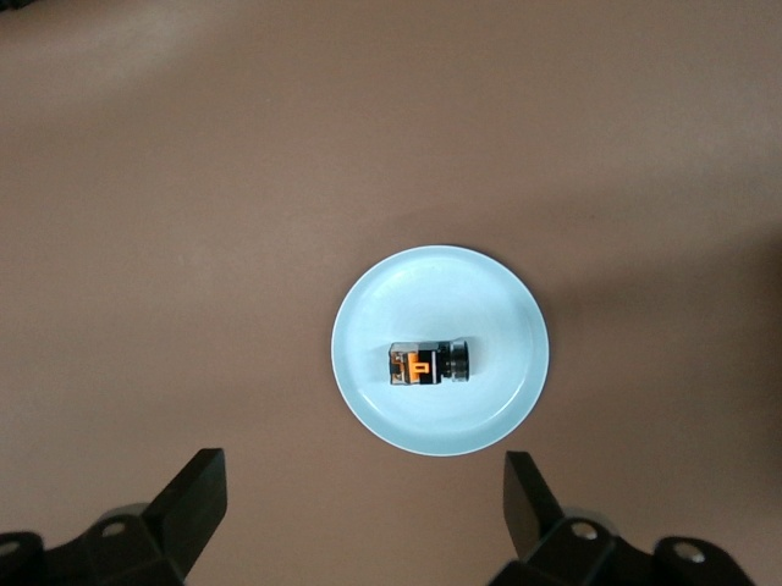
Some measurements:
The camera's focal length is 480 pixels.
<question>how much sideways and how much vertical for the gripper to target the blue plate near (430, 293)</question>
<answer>4.1 cm right / 4.5 cm up</answer>
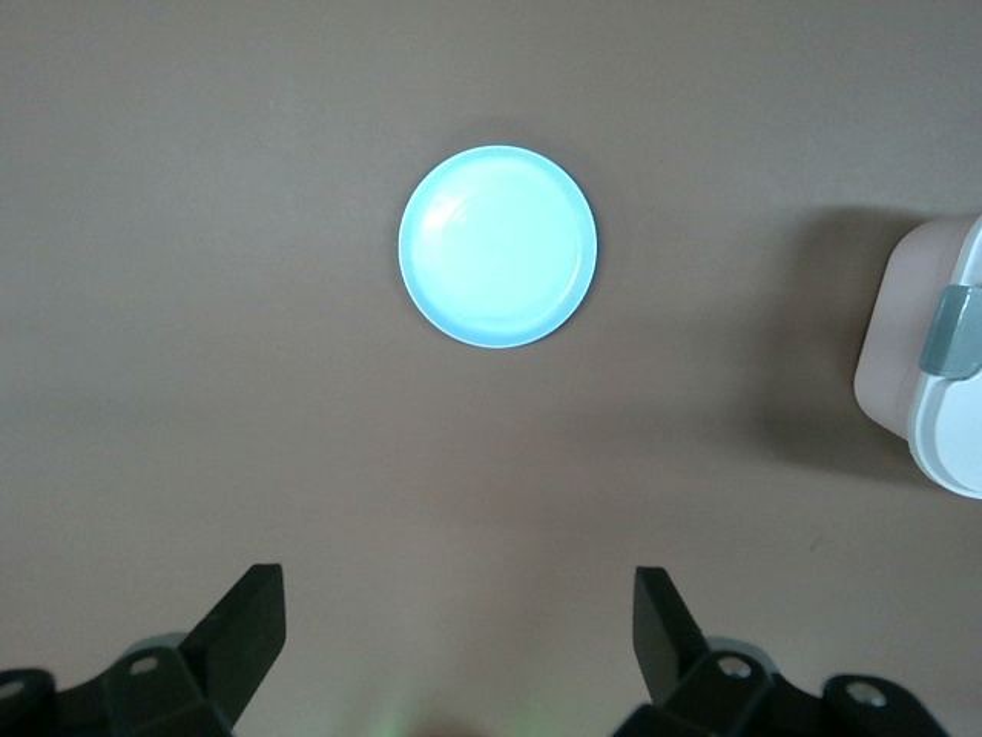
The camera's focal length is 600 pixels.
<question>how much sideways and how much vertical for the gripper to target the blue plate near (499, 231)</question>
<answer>1.3 cm right / 16.3 cm up</answer>
